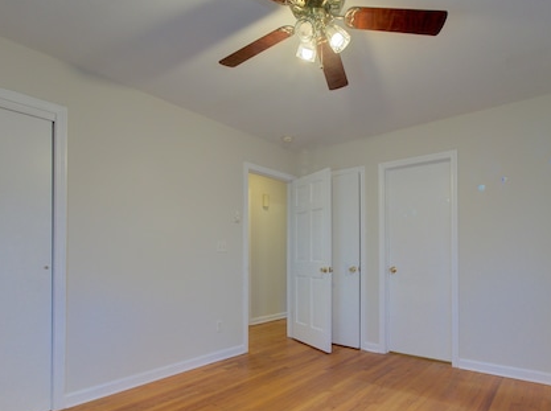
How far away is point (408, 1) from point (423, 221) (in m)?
2.05

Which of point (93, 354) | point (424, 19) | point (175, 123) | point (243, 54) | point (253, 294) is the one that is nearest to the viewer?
point (424, 19)

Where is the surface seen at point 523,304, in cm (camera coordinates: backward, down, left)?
(-251, 85, -213)

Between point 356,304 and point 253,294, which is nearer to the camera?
point 356,304

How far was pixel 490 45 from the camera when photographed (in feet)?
6.87

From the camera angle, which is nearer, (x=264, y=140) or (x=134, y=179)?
(x=134, y=179)

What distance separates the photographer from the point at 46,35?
2.45m

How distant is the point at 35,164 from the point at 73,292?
2.97 ft

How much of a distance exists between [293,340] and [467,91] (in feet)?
10.7

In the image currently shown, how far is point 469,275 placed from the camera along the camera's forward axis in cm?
284

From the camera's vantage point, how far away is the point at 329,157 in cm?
416

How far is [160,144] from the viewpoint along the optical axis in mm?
3188

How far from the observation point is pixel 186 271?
3.22 metres

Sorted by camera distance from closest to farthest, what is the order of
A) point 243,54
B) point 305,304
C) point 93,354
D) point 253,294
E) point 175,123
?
point 243,54, point 93,354, point 175,123, point 305,304, point 253,294

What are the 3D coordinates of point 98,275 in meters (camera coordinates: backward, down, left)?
(-2.71, 0.56, 1.31)

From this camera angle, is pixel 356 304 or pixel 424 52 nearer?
pixel 424 52

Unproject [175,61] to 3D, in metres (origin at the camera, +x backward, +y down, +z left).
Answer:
(-2.59, -0.97, 0.66)

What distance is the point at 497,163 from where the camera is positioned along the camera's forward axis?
282 centimetres

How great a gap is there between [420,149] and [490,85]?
910 millimetres

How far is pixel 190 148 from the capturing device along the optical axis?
11.1 ft

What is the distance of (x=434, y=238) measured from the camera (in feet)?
10.4

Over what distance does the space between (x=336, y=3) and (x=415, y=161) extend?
2.06m

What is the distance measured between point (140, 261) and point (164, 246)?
0.79 feet
